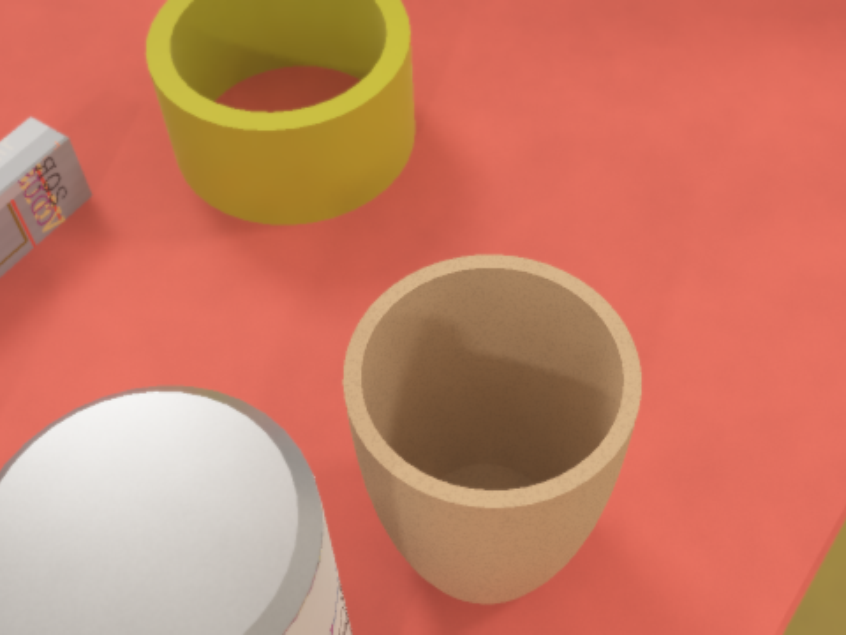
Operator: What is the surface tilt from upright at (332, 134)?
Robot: approx. 0°
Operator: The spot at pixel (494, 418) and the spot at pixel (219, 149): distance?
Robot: approx. 13 centimetres
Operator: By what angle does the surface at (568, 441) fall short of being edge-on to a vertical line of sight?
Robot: approx. 10°
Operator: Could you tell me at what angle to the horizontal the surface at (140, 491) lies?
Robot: approx. 0°
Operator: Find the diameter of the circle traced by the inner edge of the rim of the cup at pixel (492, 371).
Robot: approx. 6 centimetres
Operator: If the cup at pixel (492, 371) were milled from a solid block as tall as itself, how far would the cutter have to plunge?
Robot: approx. 9 centimetres
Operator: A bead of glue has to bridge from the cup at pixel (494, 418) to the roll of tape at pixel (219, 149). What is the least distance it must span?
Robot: approx. 10 centimetres
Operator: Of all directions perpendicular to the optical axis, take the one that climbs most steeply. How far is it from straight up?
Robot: approx. 55°
